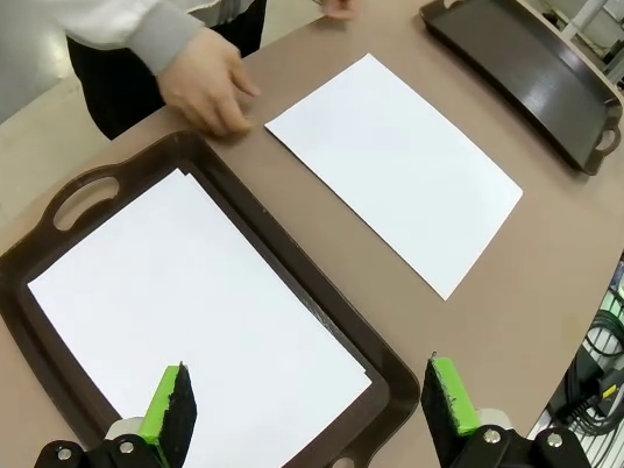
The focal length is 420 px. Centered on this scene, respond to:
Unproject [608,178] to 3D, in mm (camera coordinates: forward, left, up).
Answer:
(602, -517, 98)

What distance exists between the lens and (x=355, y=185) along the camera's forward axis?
1.600ft

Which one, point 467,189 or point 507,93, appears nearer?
point 467,189

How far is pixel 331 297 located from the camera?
0.42 metres

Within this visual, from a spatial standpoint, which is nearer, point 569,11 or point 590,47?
point 590,47

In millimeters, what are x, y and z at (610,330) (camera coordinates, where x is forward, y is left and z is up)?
(655, -580, -182)

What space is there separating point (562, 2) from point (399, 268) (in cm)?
329.5

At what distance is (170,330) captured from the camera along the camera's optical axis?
388mm

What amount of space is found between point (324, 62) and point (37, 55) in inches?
65.82

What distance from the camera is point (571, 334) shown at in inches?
18.85

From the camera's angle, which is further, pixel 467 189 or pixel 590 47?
pixel 590 47

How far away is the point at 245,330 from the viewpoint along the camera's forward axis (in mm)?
402

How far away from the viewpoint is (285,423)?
377 millimetres

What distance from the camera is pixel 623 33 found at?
2.54 m

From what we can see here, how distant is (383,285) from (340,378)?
0.11 metres

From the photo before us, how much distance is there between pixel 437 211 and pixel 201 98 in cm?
30.4

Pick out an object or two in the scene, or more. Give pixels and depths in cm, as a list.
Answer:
- bench [553, 284]: 50.0 cm
- loose sheet [396, 170]: 50.7 cm
- tray [299, 292]: 42.6 cm

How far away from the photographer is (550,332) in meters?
0.47
